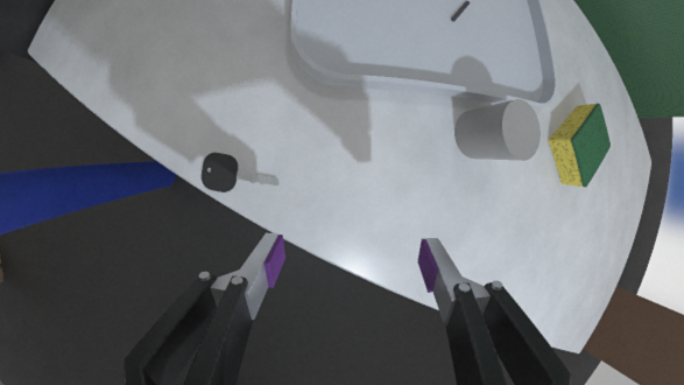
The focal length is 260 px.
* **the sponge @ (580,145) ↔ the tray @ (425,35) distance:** 20.1 cm
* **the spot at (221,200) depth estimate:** 18.3 cm
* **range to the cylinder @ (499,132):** 15.2 cm
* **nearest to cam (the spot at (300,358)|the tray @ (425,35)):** The tray @ (425,35)
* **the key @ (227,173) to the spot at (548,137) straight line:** 32.4 cm
